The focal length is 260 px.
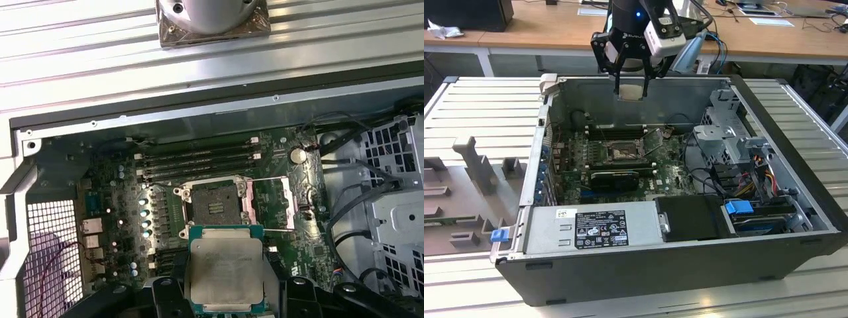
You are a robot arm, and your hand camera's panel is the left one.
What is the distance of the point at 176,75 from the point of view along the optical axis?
0.38 m

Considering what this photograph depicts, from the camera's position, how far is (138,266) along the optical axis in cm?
33.1

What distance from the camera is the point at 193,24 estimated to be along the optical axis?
0.35 metres

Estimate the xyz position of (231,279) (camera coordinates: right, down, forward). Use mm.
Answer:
(13, 70, 156)

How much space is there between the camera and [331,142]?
13.79 inches

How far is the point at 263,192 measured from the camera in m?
0.34

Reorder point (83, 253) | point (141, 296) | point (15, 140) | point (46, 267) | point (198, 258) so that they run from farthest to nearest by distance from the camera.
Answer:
1. point (83, 253)
2. point (46, 267)
3. point (15, 140)
4. point (198, 258)
5. point (141, 296)

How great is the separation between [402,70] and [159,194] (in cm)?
27.4

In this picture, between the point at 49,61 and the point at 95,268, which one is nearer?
the point at 95,268

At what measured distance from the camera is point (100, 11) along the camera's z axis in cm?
38.3

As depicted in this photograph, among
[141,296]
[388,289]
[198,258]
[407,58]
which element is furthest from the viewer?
[407,58]

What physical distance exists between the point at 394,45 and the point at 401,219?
0.26 m

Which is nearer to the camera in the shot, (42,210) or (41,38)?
(42,210)

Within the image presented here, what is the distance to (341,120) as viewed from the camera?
1.135ft

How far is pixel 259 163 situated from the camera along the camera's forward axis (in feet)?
1.11

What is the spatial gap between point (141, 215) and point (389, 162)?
301mm

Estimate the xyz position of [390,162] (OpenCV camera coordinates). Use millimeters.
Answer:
(206, 1, 298)

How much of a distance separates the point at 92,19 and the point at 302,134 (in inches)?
13.42

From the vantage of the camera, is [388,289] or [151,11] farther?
[151,11]

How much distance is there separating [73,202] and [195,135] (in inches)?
6.44

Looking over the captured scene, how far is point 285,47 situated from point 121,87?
9.54 inches

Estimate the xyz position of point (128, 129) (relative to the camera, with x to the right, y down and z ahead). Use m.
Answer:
(-0.082, -0.033, 0.265)

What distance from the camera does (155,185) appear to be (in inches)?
13.39
